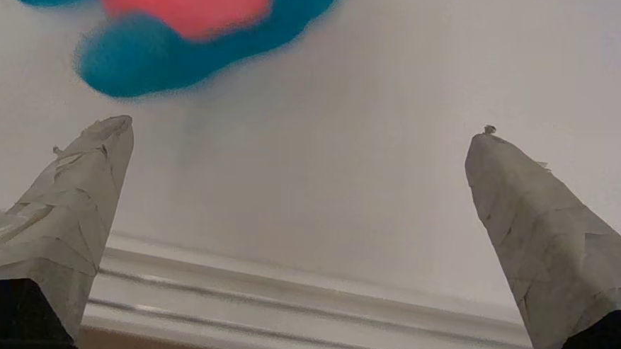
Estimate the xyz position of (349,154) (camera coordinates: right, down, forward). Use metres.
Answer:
(0.019, -0.010, 0.241)

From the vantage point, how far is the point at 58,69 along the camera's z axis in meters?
0.21

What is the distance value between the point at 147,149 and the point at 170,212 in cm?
3.3

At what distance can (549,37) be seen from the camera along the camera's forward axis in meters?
0.29

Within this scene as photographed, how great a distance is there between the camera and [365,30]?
261 mm

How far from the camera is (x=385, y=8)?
267 mm

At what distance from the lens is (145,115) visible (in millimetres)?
218

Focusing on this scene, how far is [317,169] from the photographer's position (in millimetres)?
235

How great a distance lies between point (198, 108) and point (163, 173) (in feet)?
0.12

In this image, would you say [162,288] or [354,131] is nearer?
[354,131]

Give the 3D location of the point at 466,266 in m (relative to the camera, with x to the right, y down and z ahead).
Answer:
(0.077, 0.046, 0.243)

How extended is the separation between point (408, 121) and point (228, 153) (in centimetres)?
9.9

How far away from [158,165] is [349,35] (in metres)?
0.13

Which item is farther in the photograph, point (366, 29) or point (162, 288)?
point (162, 288)

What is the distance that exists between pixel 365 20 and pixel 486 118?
8.7cm

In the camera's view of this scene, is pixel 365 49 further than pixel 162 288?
No

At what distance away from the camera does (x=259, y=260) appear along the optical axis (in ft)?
0.72

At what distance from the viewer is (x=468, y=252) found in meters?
0.24

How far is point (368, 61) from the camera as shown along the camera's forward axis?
10.10 inches

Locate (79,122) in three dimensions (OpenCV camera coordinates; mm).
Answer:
(-111, -25, 210)

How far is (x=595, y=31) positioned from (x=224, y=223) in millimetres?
257
